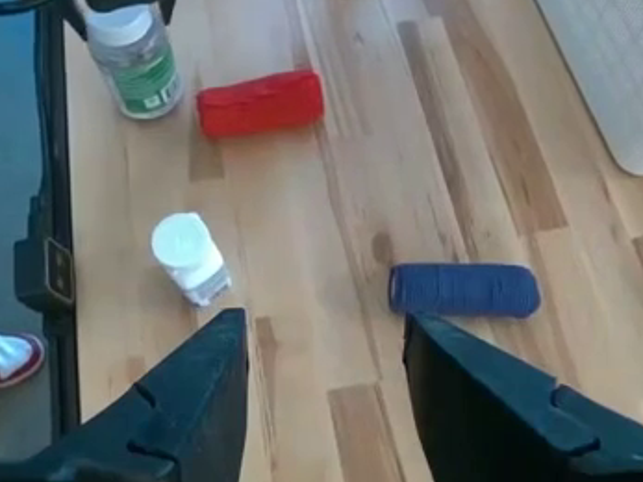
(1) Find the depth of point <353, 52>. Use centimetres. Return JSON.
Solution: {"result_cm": 56.5}
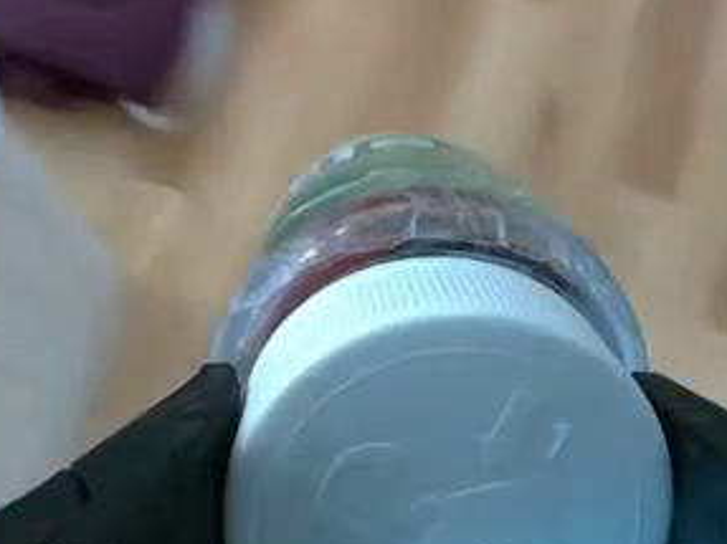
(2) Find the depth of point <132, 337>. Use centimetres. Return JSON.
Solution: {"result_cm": 44.5}
